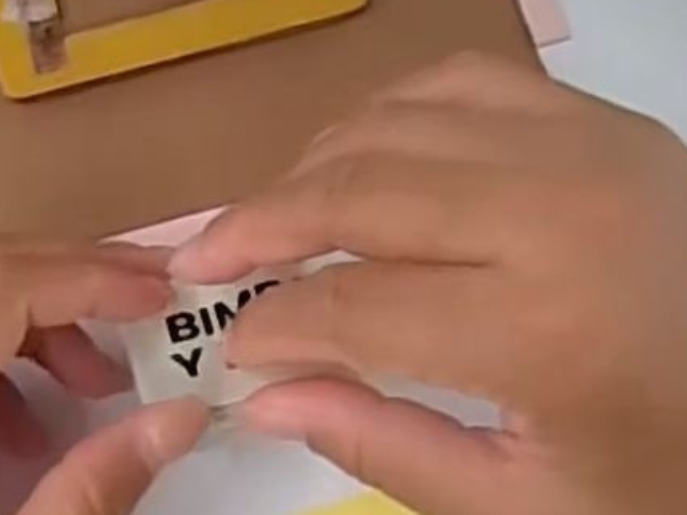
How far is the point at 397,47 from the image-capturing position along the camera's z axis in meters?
0.320

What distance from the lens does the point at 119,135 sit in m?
0.307

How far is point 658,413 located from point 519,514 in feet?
0.120

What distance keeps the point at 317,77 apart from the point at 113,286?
9.7 centimetres

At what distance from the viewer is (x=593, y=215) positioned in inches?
8.27

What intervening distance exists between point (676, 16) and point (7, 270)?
0.200m

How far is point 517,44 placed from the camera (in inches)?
12.76

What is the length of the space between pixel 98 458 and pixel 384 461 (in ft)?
0.189

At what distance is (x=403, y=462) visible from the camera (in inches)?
9.20

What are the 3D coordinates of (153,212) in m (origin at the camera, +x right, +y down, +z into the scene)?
(-0.052, -0.012, 0.305)

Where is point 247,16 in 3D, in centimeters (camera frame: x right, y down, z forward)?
(-2.7, -6.7, 31.3)

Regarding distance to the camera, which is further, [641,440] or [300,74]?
[300,74]

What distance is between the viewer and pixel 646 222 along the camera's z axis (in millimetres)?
215

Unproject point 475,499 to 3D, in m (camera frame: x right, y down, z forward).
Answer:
(0.025, 0.046, 0.229)

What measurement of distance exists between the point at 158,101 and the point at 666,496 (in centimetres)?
16.6

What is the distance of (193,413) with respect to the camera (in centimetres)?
24.3

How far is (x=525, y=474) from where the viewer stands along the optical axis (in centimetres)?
22.7

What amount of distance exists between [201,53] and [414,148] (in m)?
0.107

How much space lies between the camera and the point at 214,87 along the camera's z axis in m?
0.312
